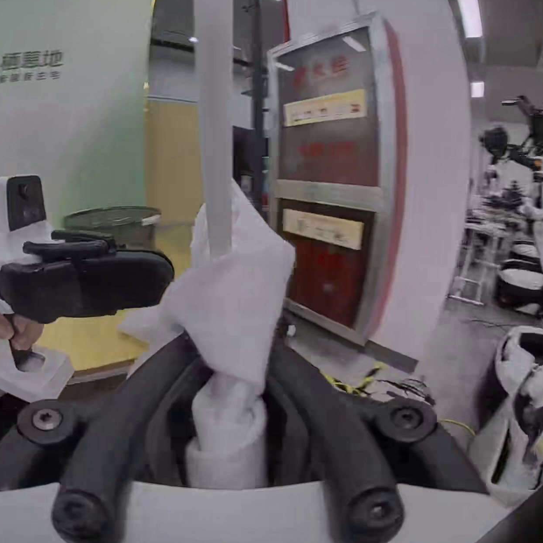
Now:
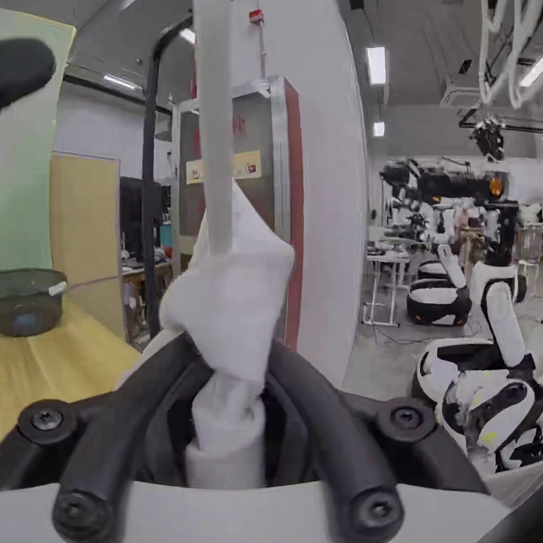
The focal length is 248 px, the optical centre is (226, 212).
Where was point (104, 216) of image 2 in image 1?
[200, 158]
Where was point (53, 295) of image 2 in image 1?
[146, 225]
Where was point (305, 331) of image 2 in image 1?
[398, 291]
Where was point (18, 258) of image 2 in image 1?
[112, 197]
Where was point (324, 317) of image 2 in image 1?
[420, 278]
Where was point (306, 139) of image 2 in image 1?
[409, 82]
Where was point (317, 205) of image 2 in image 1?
[422, 152]
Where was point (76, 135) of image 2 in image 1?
[167, 94]
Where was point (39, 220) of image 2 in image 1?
[134, 160]
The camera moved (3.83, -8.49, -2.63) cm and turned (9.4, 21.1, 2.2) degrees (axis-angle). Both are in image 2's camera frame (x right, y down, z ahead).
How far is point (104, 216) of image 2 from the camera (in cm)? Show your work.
Same point in image 1: (200, 158)
Lens distortion: too large to triangulate
Estimated depth ≈ 123.2 cm
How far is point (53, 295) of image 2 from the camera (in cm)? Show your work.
Same point in image 1: (146, 225)
Lens distortion: too large to triangulate
Estimated depth ≈ 60.4 cm
